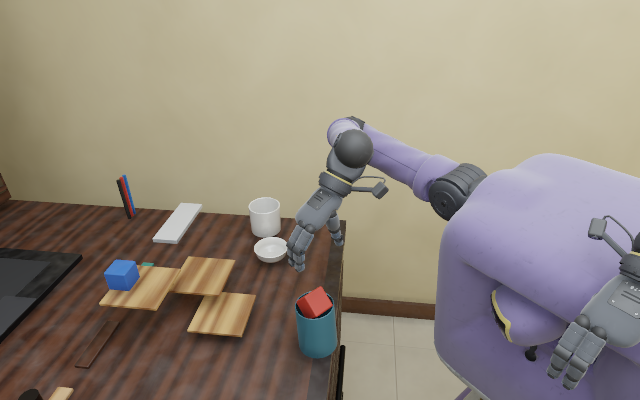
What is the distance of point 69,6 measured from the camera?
145.5 cm

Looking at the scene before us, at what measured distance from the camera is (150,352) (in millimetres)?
924

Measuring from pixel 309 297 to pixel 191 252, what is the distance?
53.7 cm

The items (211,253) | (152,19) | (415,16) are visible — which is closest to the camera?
(211,253)

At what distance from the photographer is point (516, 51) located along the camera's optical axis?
135.8 cm

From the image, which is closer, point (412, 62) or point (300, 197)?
point (412, 62)

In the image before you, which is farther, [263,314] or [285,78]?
[285,78]

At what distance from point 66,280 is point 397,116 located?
120.1cm

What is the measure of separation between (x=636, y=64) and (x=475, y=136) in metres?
0.538

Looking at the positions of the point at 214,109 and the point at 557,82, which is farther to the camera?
the point at 214,109

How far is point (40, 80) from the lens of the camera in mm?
1616

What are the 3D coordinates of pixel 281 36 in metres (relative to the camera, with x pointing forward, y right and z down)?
(1.422, -0.135, -0.575)

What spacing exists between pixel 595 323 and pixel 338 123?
23.47 inches

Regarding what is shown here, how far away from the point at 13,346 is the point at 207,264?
18.37 inches

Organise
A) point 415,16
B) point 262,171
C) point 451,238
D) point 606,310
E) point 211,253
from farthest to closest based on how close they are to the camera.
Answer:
point 262,171
point 415,16
point 211,253
point 451,238
point 606,310

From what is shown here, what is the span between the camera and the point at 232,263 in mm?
1057

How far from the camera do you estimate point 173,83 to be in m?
1.557

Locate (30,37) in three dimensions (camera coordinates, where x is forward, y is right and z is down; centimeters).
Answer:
(153.1, -109.6, -61.5)

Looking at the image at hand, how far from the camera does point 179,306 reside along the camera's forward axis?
1046mm

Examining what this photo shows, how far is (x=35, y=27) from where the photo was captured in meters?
1.509

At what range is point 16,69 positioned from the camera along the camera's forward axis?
160.4 cm

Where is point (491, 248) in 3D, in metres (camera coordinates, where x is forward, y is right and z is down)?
(0.646, 0.274, 0.077)

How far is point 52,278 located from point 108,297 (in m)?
0.349
